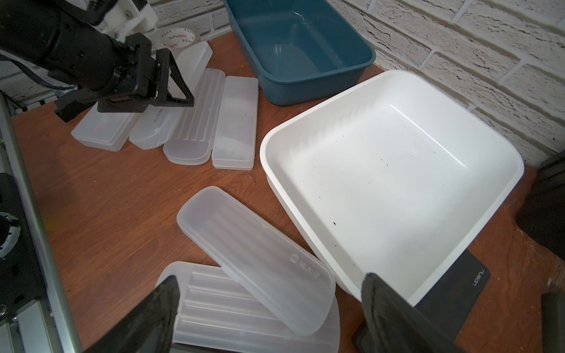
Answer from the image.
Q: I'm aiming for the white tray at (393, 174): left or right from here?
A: right
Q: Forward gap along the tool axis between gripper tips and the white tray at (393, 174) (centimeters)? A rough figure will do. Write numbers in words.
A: twenty-four centimetres
